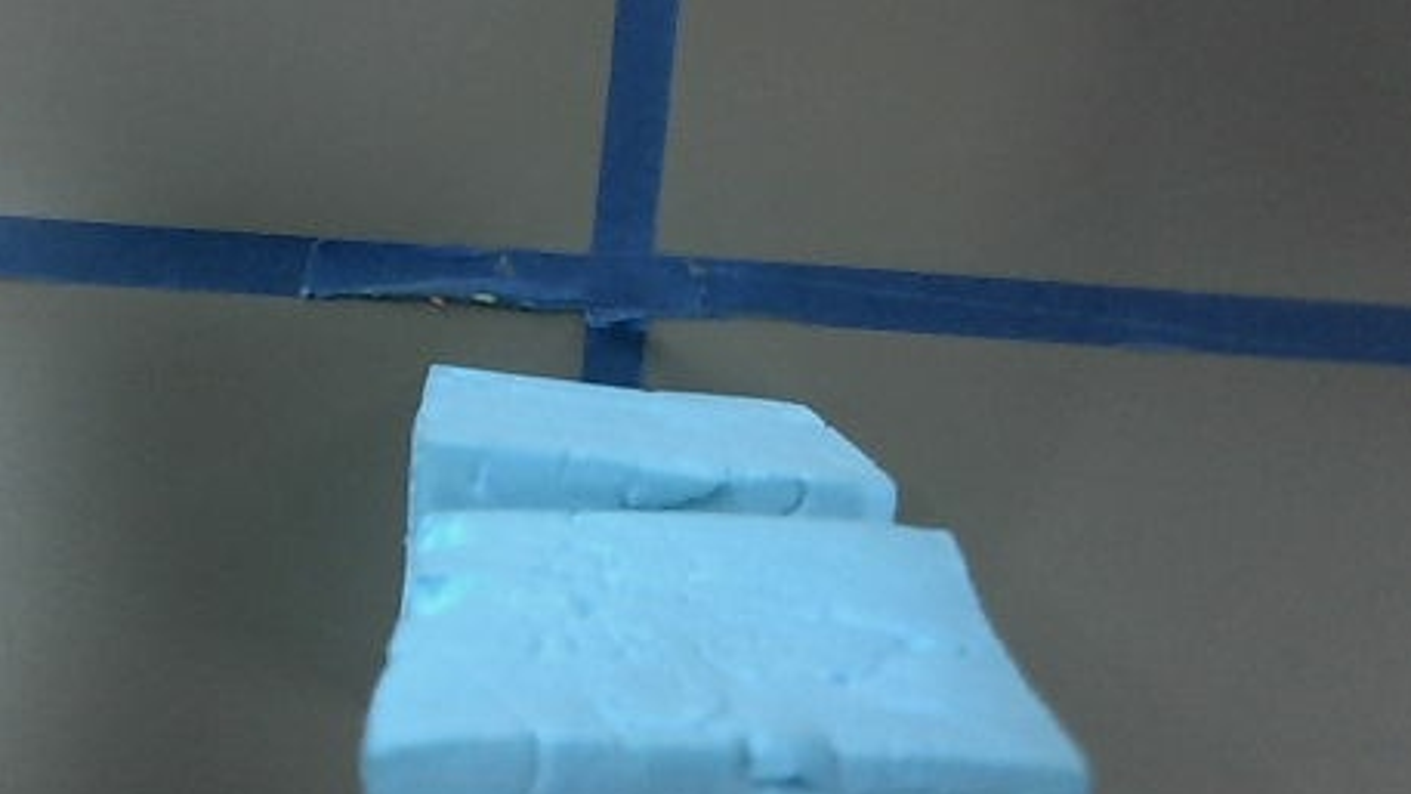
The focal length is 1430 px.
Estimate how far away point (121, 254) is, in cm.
22.8
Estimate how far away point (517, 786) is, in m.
0.115
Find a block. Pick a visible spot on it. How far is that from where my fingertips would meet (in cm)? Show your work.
Where the fingertips would meet: at (684, 788), depth ≈ 16.0 cm
Block: at (699, 761), depth ≈ 11.5 cm
Ahead = object depth - fingertip depth = 11.5 - 16.0 = -4.5 cm
Right of the fingertips ≈ -0.2 cm
Down from the fingertips ≈ -1.8 cm
Total distance = √(ahead² + right² + down²) = √((-4.5)² + (-0.2)² + (-1.8)²) = 4.9 cm
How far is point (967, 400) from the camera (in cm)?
23.5
